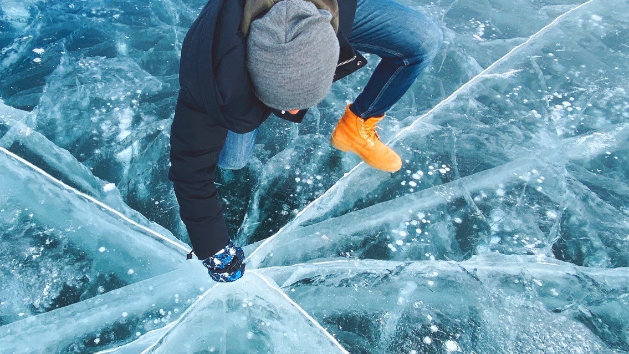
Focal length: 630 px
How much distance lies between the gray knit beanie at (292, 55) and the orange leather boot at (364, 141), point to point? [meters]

Around 0.87 m, point to point.

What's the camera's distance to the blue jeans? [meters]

1.96 m.

